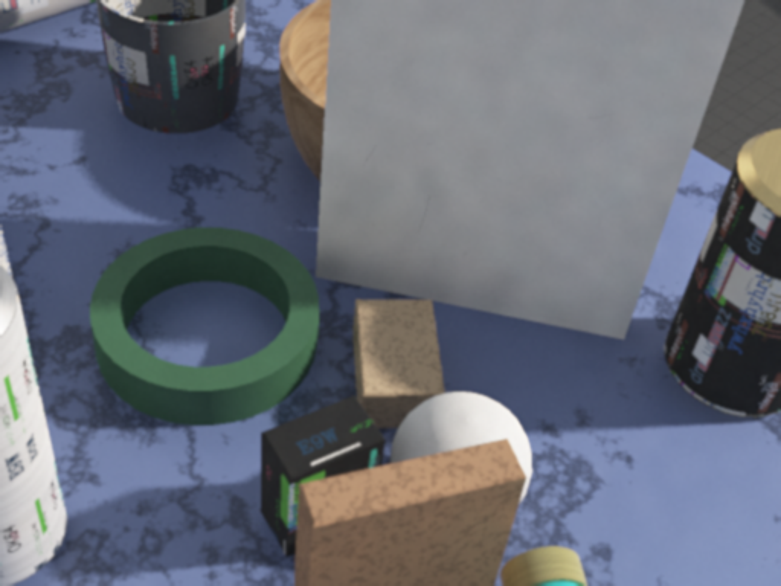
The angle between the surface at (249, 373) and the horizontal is 1 deg.
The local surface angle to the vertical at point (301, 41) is 2 deg.
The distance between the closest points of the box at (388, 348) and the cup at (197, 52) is 17.0 centimetres.
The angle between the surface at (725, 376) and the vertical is 0 deg.
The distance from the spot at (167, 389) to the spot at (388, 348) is 9.8 centimetres.
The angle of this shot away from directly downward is 45 deg.
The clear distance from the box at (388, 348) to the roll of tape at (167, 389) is 1.7 centimetres.
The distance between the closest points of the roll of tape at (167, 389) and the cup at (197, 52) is 10.3 centimetres.
